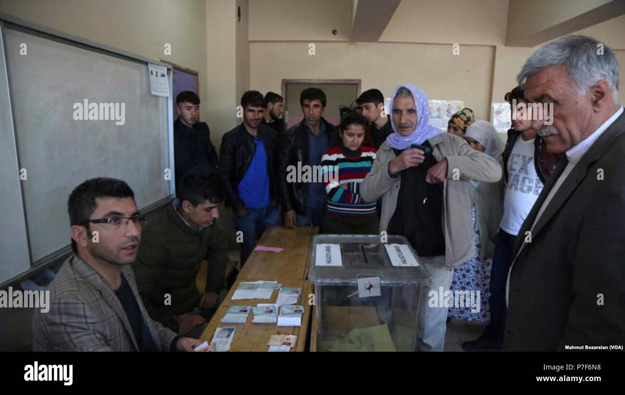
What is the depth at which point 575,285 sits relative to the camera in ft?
2.67

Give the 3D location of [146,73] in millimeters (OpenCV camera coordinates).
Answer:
(-1076, -804, 2584)

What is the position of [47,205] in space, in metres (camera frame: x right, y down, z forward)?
(-1.11, 0.03, 1.67)

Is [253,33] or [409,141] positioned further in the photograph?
[253,33]

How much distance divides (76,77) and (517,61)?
531 centimetres

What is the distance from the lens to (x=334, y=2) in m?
5.20

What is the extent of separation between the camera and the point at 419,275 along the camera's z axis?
147 cm

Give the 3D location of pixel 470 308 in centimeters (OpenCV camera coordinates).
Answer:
(118, 82, 297)

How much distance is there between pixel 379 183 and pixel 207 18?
333cm

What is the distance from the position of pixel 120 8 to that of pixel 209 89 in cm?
201

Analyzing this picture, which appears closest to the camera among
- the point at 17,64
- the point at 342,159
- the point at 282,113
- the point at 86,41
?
the point at 17,64

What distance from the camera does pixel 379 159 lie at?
2.03 m

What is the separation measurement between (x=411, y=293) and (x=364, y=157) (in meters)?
1.26

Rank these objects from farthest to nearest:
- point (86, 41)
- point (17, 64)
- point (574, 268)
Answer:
point (86, 41) > point (17, 64) > point (574, 268)

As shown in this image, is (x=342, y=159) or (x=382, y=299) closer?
(x=382, y=299)

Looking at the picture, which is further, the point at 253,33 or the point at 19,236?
the point at 253,33

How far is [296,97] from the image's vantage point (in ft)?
18.0

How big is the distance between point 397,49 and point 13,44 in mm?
4739

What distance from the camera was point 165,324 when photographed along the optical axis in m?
1.87

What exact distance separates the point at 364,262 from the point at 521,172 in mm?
1269

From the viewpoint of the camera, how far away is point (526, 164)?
7.43ft

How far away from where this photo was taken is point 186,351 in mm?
1312

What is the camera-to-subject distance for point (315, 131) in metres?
3.07
